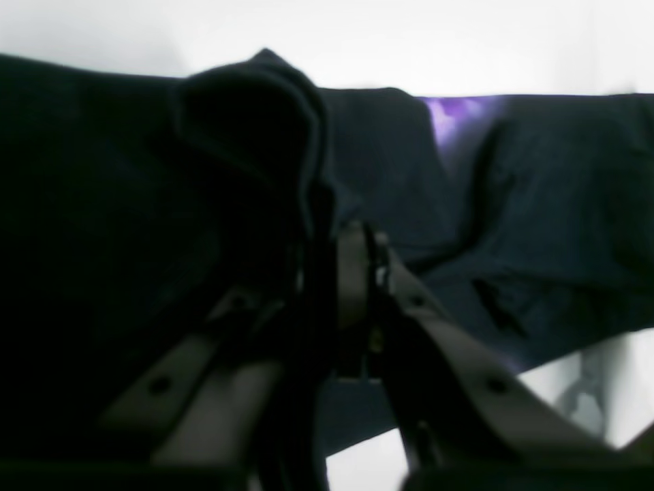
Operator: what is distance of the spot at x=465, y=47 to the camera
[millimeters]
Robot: 197 mm
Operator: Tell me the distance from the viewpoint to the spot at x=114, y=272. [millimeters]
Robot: 130 mm
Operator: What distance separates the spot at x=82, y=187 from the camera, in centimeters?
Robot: 12.9 cm
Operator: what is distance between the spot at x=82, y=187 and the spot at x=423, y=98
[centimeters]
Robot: 15.8 cm
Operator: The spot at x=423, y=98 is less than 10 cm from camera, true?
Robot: No
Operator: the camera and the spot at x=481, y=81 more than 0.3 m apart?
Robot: No
